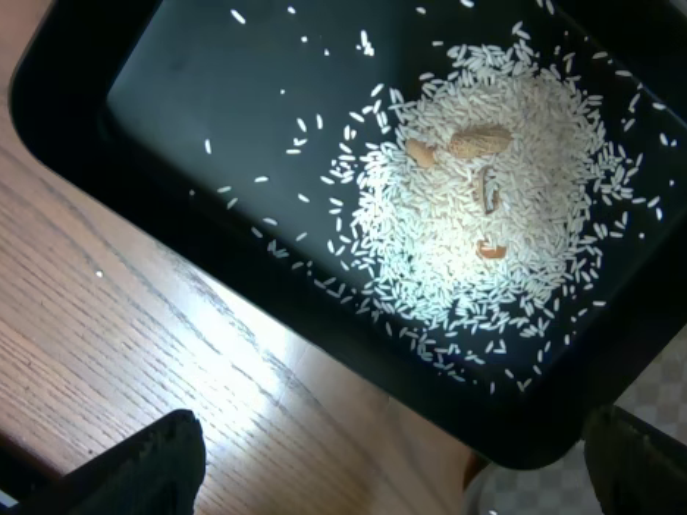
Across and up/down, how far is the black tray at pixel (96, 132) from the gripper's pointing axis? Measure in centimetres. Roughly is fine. left: 13 and up: 3
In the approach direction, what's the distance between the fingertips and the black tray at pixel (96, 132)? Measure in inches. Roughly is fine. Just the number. 6
